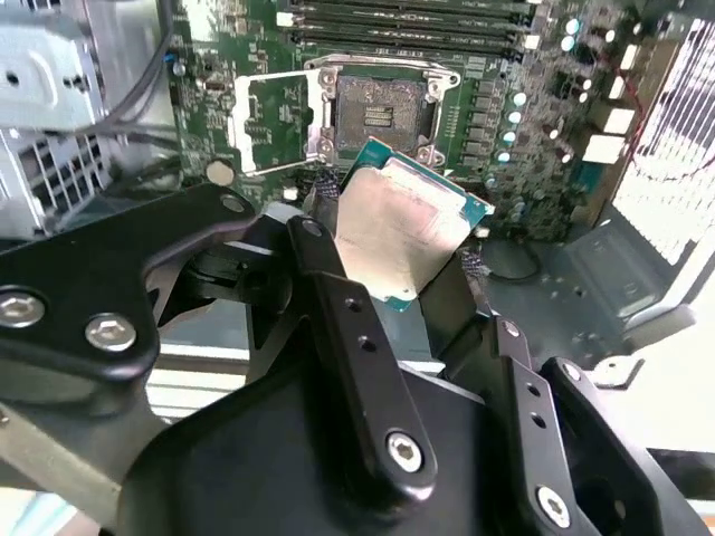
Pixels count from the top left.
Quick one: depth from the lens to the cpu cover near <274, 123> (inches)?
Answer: 12.3 in
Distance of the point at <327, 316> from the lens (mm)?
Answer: 80 mm
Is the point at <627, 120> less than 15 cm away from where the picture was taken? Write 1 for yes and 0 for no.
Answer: 0
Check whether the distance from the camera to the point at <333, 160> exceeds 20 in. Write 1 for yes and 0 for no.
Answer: 0
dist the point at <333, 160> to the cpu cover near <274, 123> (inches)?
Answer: 1.9 in
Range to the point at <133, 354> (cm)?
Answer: 6.0 cm
